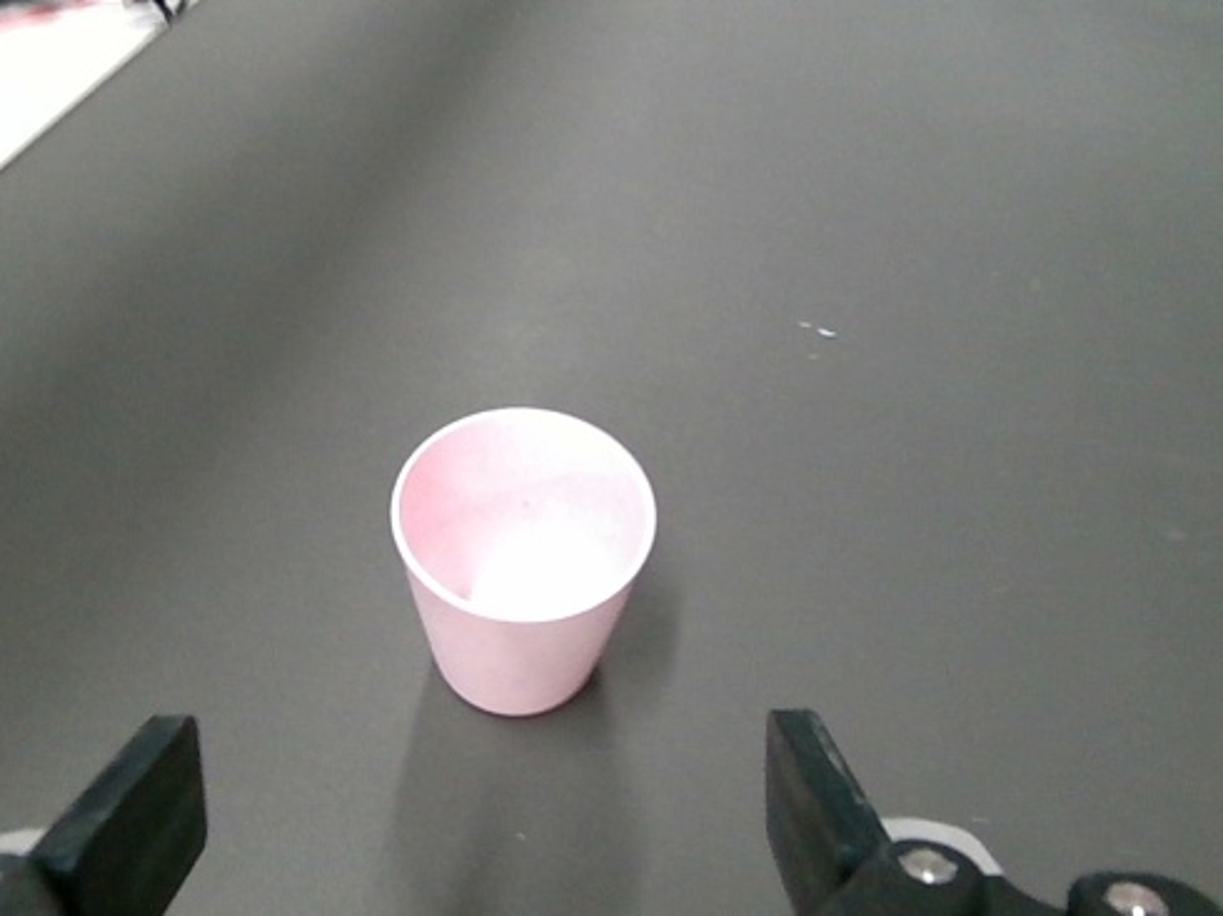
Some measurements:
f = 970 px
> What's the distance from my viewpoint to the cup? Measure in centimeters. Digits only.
34.0
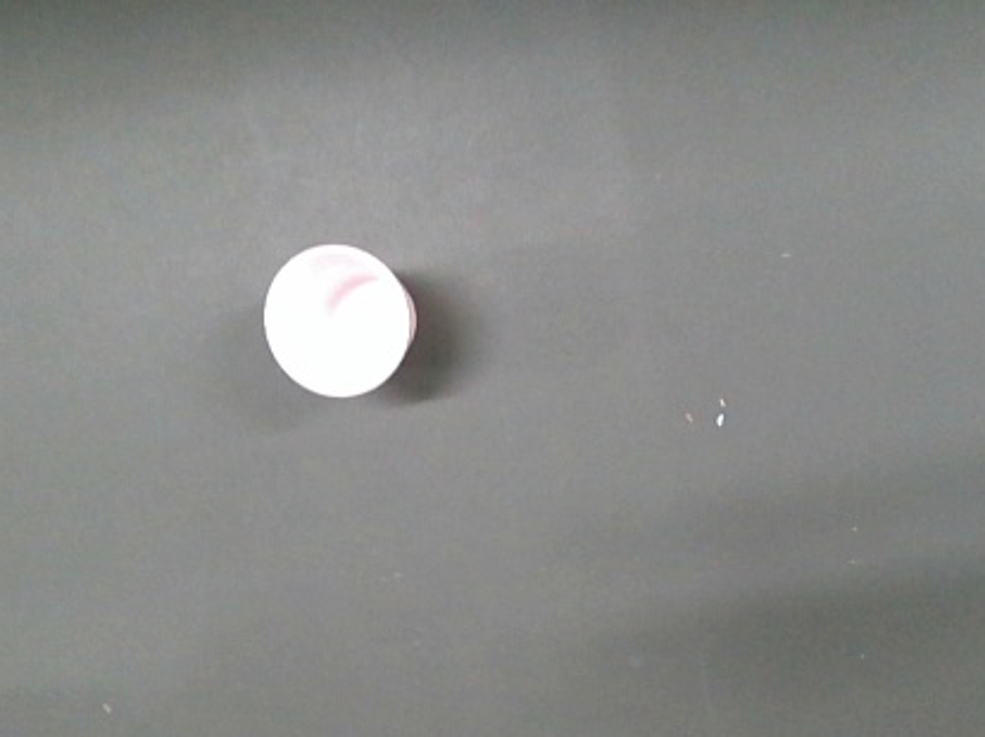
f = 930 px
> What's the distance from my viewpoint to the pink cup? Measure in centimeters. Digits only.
48.9
